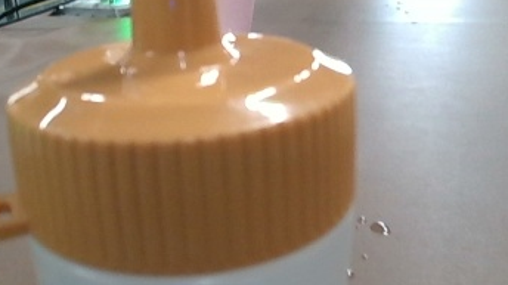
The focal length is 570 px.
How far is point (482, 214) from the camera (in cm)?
35.0
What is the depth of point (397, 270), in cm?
30.0
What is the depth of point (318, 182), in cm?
9.9
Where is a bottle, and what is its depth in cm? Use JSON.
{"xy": [182, 200], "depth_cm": 8.9}
